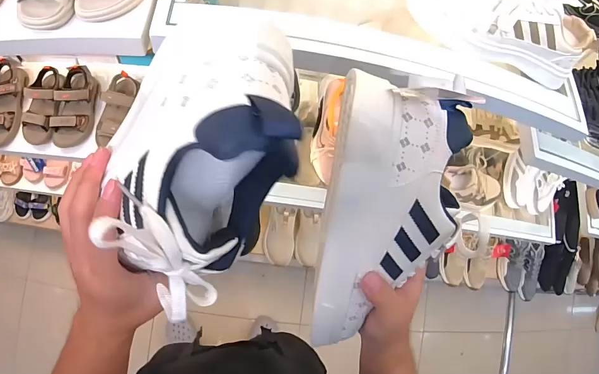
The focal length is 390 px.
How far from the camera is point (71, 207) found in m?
0.255

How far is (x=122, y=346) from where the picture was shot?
314 millimetres

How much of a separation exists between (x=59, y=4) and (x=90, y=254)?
0.907 feet

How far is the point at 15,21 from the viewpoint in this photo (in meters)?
0.316

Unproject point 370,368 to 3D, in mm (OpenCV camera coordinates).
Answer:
(89, 199, 398)

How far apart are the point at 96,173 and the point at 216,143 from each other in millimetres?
137

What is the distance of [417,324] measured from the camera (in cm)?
171.7

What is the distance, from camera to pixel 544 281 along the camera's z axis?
61.01 inches

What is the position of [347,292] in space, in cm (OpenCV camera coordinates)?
(4.6, 9.3, 33.7)

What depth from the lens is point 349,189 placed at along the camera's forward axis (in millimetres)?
287

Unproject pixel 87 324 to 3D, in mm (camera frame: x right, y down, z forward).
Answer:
(-179, 121, 283)

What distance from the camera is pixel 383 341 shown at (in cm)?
36.7

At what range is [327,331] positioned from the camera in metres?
0.355

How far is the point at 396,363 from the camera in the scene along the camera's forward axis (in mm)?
378
